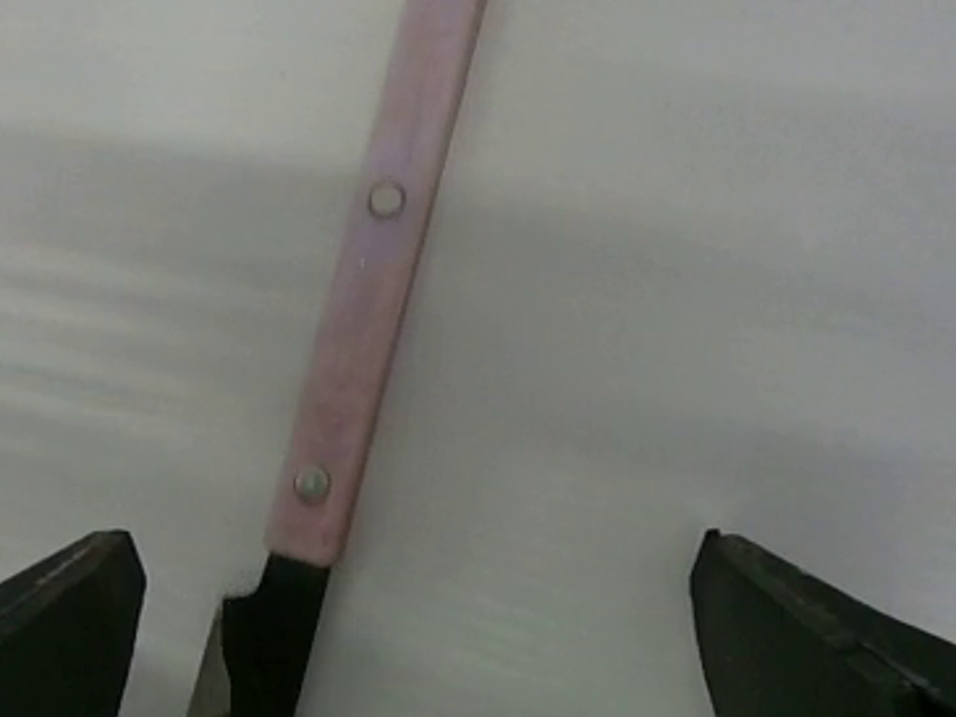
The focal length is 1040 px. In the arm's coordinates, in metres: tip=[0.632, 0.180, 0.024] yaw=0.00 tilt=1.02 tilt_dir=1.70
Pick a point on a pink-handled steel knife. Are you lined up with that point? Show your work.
Pink-handled steel knife: pixel (373, 221)
Going straight down, the gripper lands at: (429, 557)
Gap right in the image ≈ -0.009 m
Gap up in the image ≈ 0.055 m
Image right, in the arm's axes = (cos(yaw), sin(yaw)) = (cos(0.00), sin(0.00)) = (1.000, 0.000)
Image up, in the arm's axes = (-sin(yaw), cos(yaw)) = (0.000, 1.000)
Move = gap right × image right + gap up × image up = -0.009 × (1.000, 0.000) + 0.055 × (0.000, 1.000) = (-0.009, 0.055) m
New position = tip + move = (0.632, 0.180) + (-0.009, 0.055) = (0.623, 0.235) m
Length of the move = √((-0.009)² + 0.055²) = 0.056 m
Lined up (within 0.02 m)? 0.056 ≥ 0.02, so no
